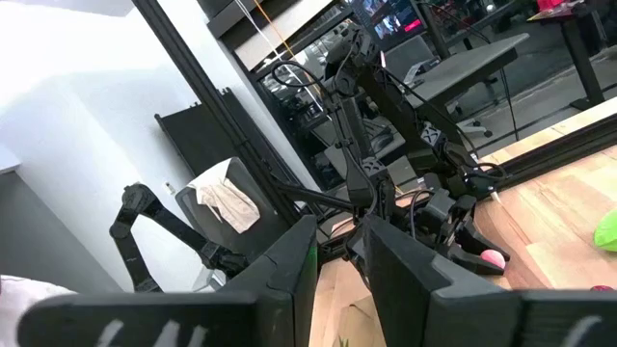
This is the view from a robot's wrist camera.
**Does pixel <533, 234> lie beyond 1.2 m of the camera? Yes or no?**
no

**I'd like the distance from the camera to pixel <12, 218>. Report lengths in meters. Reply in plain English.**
The distance from the camera to pixel <12, 218> is 2.83 m.

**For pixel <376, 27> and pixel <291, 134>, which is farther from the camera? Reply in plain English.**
Of pixel <376, 27> and pixel <291, 134>, the more distant from the viewpoint is pixel <291, 134>.

